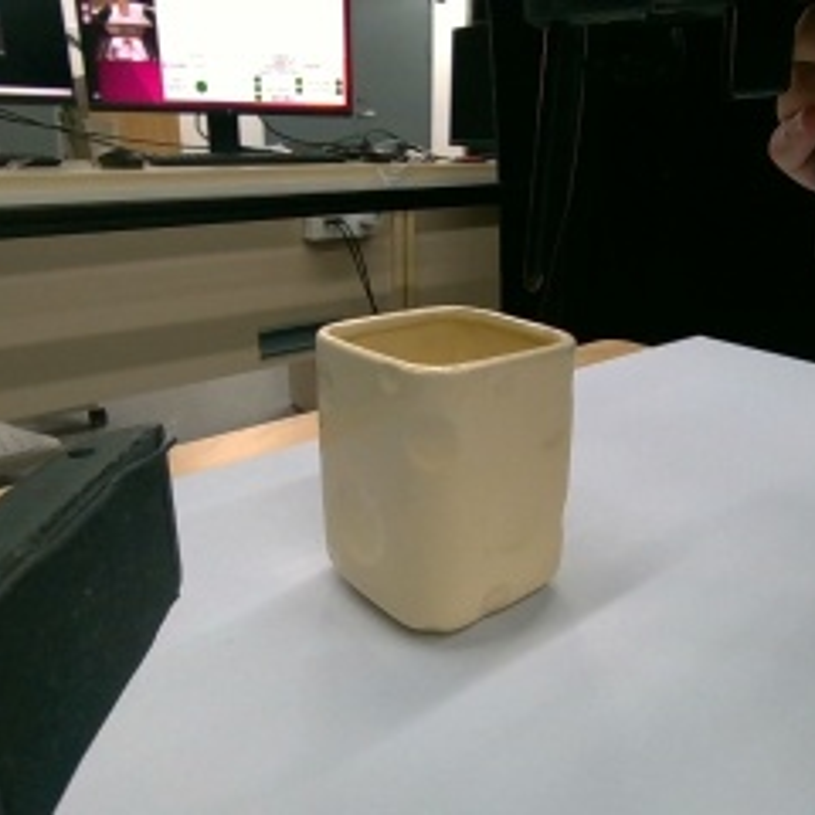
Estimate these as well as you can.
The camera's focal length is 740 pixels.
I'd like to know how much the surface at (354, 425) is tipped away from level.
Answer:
about 89°
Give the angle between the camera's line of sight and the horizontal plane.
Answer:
about 20°
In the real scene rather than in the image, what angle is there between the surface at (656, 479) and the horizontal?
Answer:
about 0°
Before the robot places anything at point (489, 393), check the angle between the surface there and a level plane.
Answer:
about 89°
